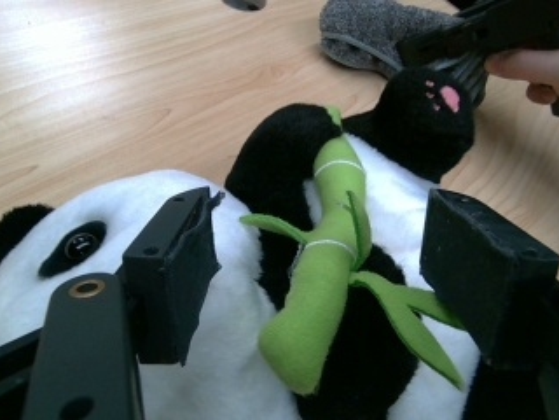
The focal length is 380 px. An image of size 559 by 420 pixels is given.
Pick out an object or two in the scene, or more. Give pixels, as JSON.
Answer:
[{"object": "green felt bamboo stalk", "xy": [322, 280]}]

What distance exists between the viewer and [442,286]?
0.306ft

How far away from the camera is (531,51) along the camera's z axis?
10.68 inches

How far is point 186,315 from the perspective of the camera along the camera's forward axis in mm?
80

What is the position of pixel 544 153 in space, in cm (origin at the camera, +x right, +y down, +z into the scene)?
(25.3, -5.4, 35.8)

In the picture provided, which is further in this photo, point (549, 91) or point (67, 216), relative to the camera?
point (549, 91)

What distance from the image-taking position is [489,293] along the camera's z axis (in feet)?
0.24

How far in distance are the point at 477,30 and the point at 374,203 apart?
0.638 feet

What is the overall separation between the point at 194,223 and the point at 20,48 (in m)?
0.29

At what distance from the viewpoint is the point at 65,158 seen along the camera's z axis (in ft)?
0.81

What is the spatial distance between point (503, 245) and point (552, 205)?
12.41 inches

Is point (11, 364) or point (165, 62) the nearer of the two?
point (11, 364)

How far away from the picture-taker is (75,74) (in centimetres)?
28.5

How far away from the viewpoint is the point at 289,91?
1.067ft

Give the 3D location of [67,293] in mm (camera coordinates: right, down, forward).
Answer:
(-38, 15, 67)

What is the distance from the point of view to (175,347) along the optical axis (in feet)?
0.24

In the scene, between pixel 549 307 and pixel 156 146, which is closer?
pixel 549 307

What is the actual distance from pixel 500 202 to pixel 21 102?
0.37m
